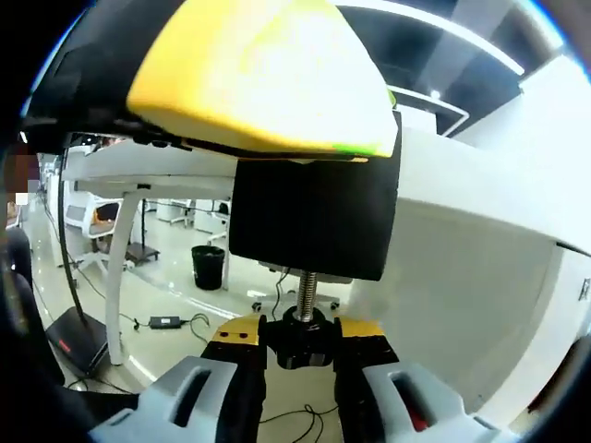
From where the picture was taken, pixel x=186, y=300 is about 1041 mm away.
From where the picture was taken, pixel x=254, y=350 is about 69 mm away.
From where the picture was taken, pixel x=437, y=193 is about 50 mm away.
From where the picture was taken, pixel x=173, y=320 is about 772 mm away.
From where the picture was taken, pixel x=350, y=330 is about 81 mm away.
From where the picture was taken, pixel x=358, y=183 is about 53 mm away.
